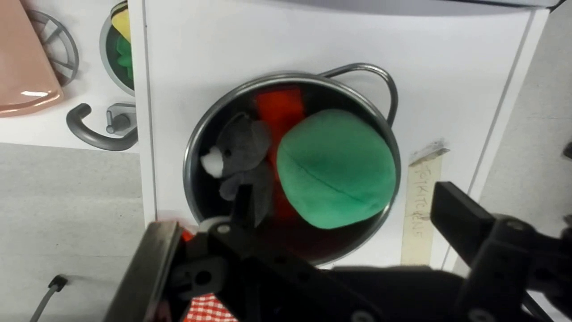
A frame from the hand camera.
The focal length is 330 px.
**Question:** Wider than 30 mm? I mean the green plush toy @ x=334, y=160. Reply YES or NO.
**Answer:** YES

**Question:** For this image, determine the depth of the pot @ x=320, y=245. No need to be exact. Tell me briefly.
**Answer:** The pot @ x=320, y=245 sits about 209 mm away.

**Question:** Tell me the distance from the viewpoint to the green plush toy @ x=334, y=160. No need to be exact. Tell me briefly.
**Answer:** Its depth is about 158 mm.

